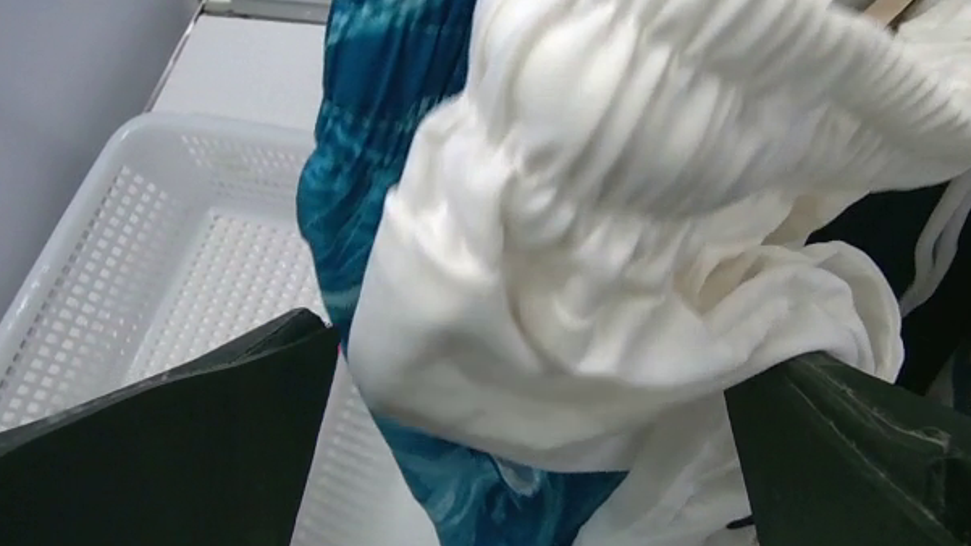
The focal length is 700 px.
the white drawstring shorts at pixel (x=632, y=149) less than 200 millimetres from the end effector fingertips yes
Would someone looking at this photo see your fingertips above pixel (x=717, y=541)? yes
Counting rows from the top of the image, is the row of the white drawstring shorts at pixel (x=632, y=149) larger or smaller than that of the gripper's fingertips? smaller
